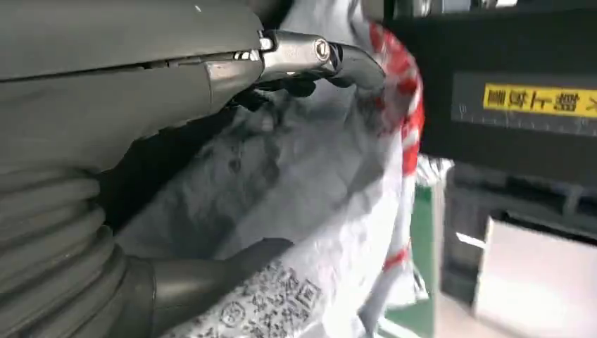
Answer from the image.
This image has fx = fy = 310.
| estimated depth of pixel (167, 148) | 0.184m |
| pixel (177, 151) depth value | 0.188m |
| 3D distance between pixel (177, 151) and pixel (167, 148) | 0.006m |
